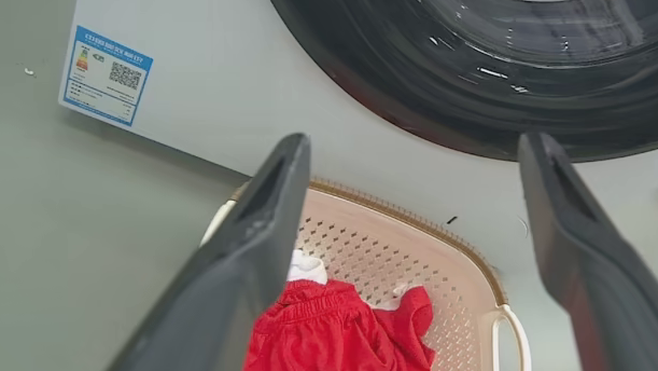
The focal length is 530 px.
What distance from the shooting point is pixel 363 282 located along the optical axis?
588mm

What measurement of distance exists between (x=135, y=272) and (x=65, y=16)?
35.7 cm

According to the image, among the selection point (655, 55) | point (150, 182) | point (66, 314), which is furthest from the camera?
point (150, 182)

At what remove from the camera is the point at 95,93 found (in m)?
0.559

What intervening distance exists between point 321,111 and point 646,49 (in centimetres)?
30.6

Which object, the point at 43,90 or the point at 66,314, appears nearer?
the point at 66,314

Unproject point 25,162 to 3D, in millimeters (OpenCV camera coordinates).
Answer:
(-302, -25, 572)

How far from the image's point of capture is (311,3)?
407mm

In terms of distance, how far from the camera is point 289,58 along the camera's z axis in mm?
475

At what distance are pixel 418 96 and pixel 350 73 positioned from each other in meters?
0.062

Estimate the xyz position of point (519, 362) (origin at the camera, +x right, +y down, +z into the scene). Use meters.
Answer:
(0.184, 0.172, 0.500)

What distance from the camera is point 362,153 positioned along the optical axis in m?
0.544

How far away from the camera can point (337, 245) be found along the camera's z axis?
563mm

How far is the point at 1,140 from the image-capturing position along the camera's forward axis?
1.882ft

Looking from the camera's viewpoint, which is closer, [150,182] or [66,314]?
[66,314]

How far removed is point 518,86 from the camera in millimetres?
444

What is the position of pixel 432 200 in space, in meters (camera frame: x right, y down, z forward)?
(0.116, 0.016, 0.576)

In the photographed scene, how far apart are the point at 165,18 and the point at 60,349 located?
298mm

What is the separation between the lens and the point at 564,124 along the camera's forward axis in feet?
1.479

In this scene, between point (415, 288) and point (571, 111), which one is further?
point (415, 288)

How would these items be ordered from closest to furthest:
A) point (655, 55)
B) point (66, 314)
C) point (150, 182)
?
point (655, 55)
point (66, 314)
point (150, 182)

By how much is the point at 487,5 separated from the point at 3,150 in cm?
49.4

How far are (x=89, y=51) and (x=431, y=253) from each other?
389 mm
